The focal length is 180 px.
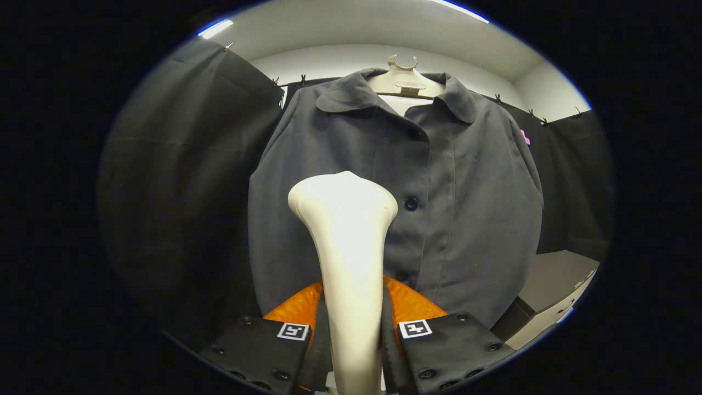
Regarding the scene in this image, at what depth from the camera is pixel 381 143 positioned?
0.21 metres

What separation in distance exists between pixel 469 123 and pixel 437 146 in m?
0.08

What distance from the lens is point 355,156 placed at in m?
0.21

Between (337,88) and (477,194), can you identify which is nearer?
(477,194)

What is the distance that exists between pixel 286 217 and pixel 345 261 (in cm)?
13.0

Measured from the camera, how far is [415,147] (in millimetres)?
204

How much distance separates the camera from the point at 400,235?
196mm

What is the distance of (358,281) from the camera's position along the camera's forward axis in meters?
0.10

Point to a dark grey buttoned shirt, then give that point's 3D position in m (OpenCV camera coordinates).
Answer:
(460, 208), at (0.129, 0.005, 0.194)

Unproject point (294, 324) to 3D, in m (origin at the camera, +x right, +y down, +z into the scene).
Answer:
(-0.030, 0.067, 0.065)

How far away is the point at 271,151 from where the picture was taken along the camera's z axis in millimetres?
213

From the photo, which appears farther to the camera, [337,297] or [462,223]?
[462,223]

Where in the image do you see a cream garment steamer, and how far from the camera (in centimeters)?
(348, 241), 11.5 centimeters

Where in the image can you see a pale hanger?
[405,81]

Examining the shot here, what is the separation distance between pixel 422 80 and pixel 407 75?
3.2 cm

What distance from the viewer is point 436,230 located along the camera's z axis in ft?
0.63

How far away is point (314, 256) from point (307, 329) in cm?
14.8

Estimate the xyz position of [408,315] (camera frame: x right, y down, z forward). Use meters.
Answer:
(0.029, 0.071, 0.080)

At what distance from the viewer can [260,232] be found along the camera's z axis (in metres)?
0.20

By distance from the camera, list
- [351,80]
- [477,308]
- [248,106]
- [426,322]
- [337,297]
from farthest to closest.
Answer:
[248,106] → [351,80] → [477,308] → [337,297] → [426,322]
